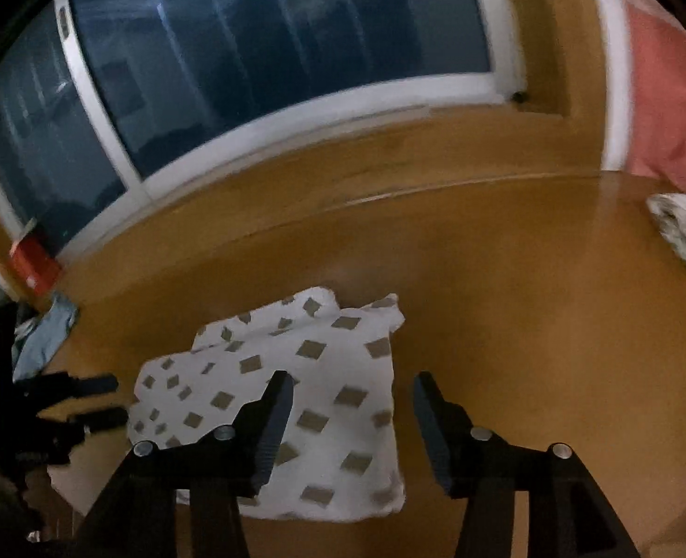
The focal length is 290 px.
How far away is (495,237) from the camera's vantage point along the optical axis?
10.62 inches

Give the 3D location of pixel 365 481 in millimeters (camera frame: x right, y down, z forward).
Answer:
(14, 128, 149)

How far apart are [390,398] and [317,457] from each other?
67 millimetres

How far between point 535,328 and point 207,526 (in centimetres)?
23.5

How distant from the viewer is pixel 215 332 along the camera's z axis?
28.1 cm

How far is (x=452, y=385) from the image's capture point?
0.181 metres

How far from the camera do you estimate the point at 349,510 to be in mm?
137

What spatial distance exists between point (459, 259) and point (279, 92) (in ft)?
1.258

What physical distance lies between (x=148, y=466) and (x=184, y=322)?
12.01 inches

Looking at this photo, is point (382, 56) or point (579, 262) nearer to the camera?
point (579, 262)

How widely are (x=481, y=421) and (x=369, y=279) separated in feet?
0.555

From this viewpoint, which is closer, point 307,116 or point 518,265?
point 518,265

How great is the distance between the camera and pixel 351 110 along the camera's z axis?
420 millimetres

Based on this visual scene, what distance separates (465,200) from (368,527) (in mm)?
351

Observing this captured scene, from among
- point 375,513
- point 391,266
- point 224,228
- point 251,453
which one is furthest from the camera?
point 224,228

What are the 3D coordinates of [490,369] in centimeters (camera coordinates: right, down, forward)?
(10.6, 6.4, 17.8)

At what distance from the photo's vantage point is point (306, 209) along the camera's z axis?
40.7cm

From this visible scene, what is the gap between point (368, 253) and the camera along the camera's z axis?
310mm

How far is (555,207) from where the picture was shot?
0.273m

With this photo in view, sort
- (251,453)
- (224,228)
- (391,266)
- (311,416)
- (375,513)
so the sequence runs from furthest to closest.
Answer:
1. (224,228)
2. (391,266)
3. (311,416)
4. (375,513)
5. (251,453)

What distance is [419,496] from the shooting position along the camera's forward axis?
0.436 ft

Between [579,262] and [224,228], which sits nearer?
[579,262]

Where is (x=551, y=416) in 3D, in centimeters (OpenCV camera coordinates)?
(13.9, 8.9, 13.7)
